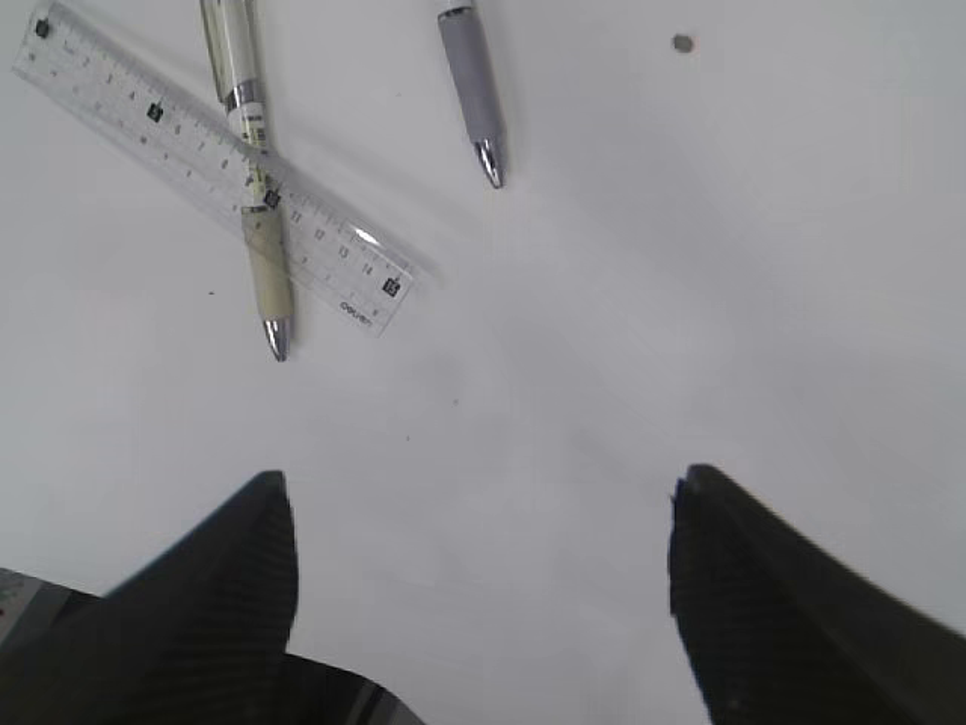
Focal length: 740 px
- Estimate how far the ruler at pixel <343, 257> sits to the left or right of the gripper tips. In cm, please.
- 4.3 cm to the left
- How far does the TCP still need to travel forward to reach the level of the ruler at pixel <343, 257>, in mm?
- 136 mm
